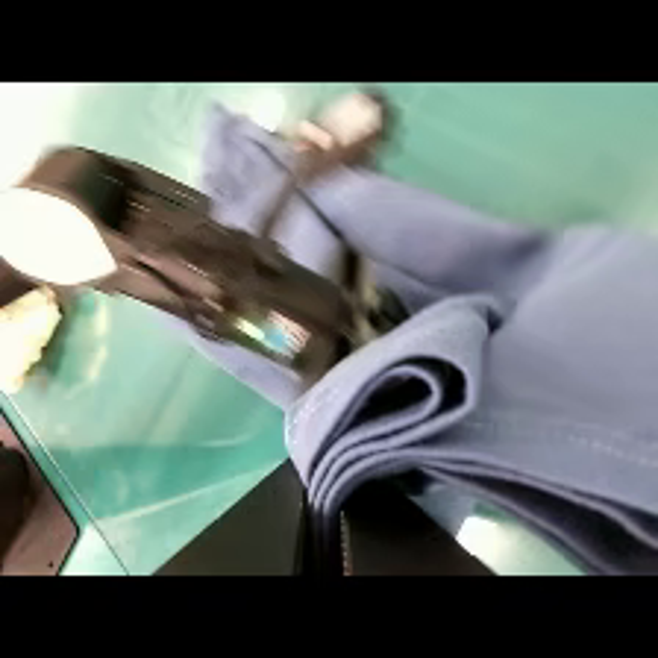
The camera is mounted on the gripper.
I'd like the distance from the camera to the point at (277, 492).
=> In this image, the depth of the point at (277, 492) is roughly 137 mm.
how far away is the point at (277, 518) from the camera in this shot
=> Along the camera's viewing axis, the point at (277, 518) is 125 mm out.
Can you tell how far the point at (212, 547) is from the camera?
=> The distance between the lens and the point at (212, 547) is 113 mm.
How long would a straight line from the point at (277, 518) to the point at (277, 492) be?
=> In the real scene, the point at (277, 518) and the point at (277, 492) are separated by 13 mm, point to point.
